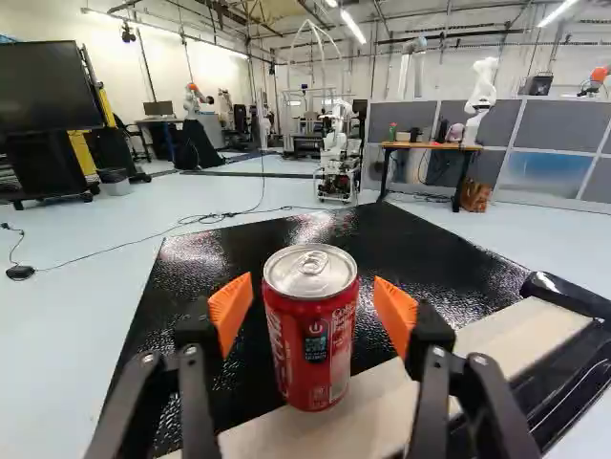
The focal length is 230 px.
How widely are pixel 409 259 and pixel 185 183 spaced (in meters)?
4.454

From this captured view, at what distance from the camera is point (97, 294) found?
1.443m

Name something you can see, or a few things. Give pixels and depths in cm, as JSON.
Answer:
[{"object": "pale strip", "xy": [521, 335], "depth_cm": 21.0}]

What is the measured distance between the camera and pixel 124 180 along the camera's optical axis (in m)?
3.296

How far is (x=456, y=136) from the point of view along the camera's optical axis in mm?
2754

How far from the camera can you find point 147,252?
1.898 metres

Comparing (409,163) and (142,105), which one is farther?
(142,105)

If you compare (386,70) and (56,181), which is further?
(386,70)

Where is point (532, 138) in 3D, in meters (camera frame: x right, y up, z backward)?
(2.579, 1.206, -2.646)

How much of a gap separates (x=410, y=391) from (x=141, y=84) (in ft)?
24.725

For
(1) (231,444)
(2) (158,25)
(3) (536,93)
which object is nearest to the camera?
(1) (231,444)

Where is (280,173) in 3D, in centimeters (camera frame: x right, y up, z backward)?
(-66.8, 128.4, -444.0)

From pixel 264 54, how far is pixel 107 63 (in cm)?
419.2

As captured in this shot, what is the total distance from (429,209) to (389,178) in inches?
33.70

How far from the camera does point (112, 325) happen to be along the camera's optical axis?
47.95 inches

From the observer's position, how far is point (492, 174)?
2908 mm

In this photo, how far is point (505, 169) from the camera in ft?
9.418

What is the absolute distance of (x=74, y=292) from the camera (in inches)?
57.48
